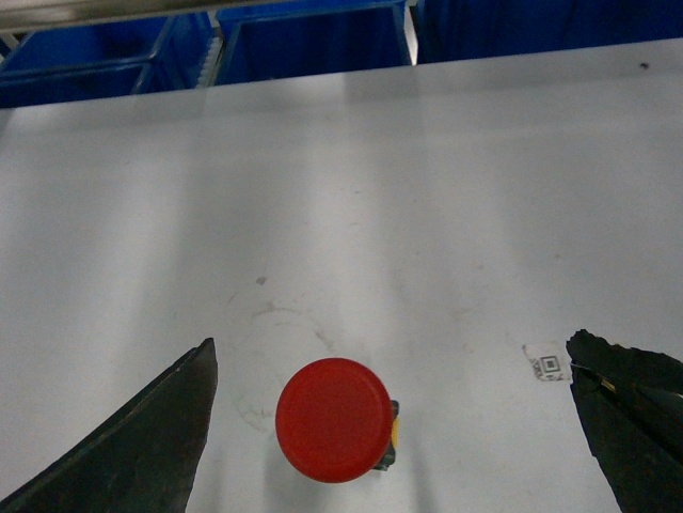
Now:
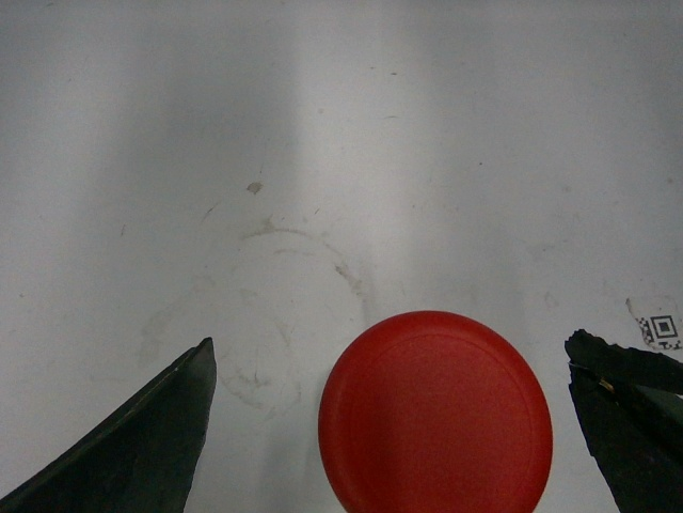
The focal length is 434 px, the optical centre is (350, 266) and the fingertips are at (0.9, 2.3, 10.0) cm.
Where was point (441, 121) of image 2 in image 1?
[390, 224]
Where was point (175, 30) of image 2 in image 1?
[205, 173]
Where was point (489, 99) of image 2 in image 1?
[424, 205]
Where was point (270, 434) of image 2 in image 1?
[271, 449]
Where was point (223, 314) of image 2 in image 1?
[241, 369]
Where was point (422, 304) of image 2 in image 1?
[375, 356]
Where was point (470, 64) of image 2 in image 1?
[411, 180]
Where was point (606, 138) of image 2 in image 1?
[509, 227]
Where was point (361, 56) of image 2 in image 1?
[333, 181]
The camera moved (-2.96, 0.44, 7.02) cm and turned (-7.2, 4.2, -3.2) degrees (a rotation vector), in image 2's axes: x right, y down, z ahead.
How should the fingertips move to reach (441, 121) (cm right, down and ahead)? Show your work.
Same point in image 1: (390, 224)
Lens distortion: small
With the camera's turn undone = (390, 224) rotated by (7.2, -4.2, 3.2) degrees = (362, 170)
Shift in x = 362 - 441 = -79 px
Pixels from centre = 362 - 350 = 12 px
Depth = (focal length · move right - pixels from centre · move ahead) / shift = (434 · (-2.96) - 12 · 7.02) / (-79) = (-1284.64 - 84.24) / (-79) = -1368.88 / (-79) = 17.3 cm
Right of the camera = (x - centre x) · depth / focal length = (441 - 350) · 17.3 / 434 = 3.6 cm
Down from the camera = (y - centre y) · depth / focal length = (121 - 266) · 17.3 / 434 = -5.8 cm
From the fingertips = (right, down, depth) - fingertips = (3.6, -5.8, 17.3) - (0.9, 2.3, 10.0) = (2.7, -8.1, 7.3) cm
Between the fingers? no
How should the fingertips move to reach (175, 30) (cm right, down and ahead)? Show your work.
Same point in image 1: (205, 173)
Lens distortion: small
With the camera's turn undone = (205, 173) rotated by (7.2, -4.2, 3.2) degrees = (170, 101)
Shift in y = 101 - 30 = 71 px
Pixels from centre = 101 - 266 = -165 px
Depth = (focal length · move down - pixels from centre · move ahead) / shift = (434 · 0.44 - (-165) · 7.02) / 71 = (190.96 - (-1158.3)) / 71 = 1349.26 / 71 = 19.0 cm
Right of the camera ≈ -7.7 cm
Down from the camera ≈ -10.5 cm
From the fingertips = (right, down, depth) - fingertips = (-7.7, -10.5, 19.0) - (0.9, 2.3, 10.0) = (-8.6, -12.8, 9.0) cm
Between the fingers? no
